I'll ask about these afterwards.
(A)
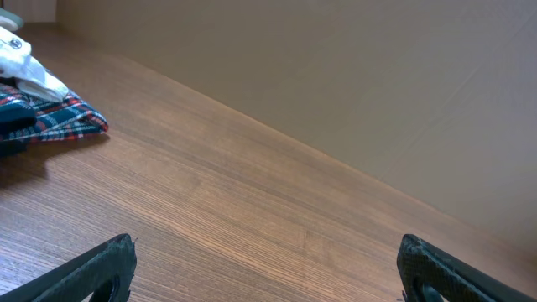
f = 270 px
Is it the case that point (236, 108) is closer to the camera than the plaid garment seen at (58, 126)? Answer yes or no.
No.

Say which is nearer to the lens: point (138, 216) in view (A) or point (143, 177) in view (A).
Point (138, 216) in view (A).

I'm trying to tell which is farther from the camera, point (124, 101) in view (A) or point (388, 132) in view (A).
Point (388, 132) in view (A).

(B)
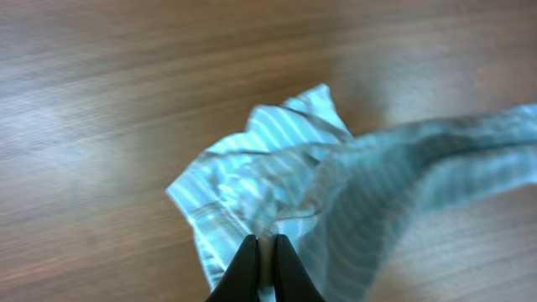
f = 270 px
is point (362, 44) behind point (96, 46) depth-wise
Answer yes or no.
Yes.

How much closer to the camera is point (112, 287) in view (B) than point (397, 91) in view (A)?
0.312 meters.

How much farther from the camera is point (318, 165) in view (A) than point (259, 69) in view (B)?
0.338 meters.

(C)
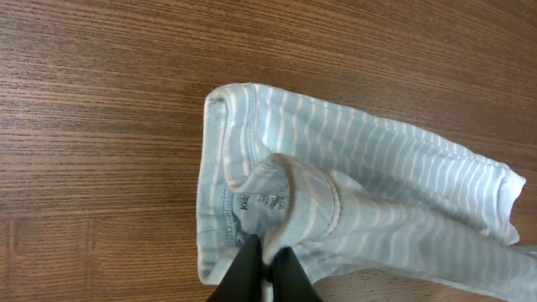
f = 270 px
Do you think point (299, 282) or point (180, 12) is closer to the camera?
Point (299, 282).

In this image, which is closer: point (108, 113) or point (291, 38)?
Point (108, 113).

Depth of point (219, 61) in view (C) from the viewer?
0.164 meters.

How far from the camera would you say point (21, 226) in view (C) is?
0.143 meters.

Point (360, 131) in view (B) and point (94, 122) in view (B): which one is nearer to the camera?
Point (94, 122) in view (B).

